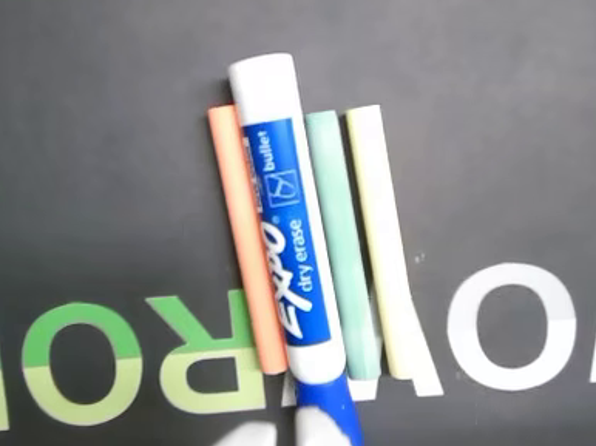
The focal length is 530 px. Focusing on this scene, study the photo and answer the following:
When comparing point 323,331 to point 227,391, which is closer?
point 323,331

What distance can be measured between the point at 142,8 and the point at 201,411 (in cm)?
12.6

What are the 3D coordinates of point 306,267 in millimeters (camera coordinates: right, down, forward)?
(2, 12, 149)

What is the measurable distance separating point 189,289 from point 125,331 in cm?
2.4

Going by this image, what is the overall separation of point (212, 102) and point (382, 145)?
51 millimetres

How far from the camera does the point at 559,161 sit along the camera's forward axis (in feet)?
0.53

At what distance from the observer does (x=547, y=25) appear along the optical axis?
0.508 feet

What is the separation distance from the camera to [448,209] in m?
0.16

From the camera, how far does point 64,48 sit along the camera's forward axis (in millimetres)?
151

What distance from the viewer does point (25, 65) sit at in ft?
0.50

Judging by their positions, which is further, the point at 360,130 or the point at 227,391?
the point at 227,391

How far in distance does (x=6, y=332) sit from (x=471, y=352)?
0.476 feet

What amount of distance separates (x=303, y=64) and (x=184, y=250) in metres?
0.07

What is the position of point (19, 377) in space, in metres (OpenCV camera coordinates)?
(-0.089, 0.049, 0.170)

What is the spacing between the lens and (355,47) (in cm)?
15.4

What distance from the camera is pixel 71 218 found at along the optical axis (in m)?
0.16

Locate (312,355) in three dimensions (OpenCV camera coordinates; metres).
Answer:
(0.004, 0.037, 0.153)

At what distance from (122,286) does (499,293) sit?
0.12m

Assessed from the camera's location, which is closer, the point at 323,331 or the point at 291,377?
the point at 323,331

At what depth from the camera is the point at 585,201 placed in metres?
0.17

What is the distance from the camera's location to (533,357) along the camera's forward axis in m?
0.17
